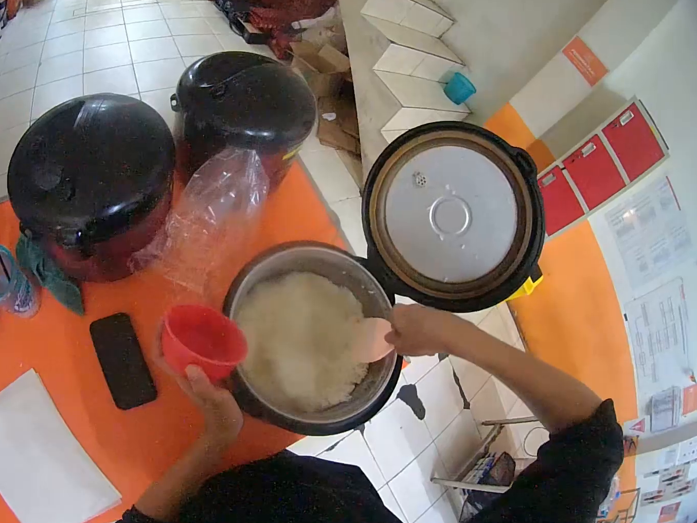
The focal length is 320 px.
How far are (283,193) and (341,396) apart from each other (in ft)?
1.197

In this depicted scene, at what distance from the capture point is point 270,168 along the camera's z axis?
515 mm

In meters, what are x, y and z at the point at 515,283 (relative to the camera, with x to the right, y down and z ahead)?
(0.242, 0.032, 0.411)

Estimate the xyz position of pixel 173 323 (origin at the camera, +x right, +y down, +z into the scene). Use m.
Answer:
(-0.191, 0.071, 0.308)

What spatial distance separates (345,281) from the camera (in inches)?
18.90

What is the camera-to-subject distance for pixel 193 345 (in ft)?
0.981

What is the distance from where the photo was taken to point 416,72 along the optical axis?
5.913 feet

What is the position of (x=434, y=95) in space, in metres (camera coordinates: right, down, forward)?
(0.651, -1.139, 1.950)

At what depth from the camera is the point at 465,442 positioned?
1.686 meters

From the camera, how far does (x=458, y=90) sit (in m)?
1.965

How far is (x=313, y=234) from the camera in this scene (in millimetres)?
625

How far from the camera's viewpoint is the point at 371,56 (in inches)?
61.55

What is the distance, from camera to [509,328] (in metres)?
2.371

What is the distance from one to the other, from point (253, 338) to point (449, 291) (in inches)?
11.44
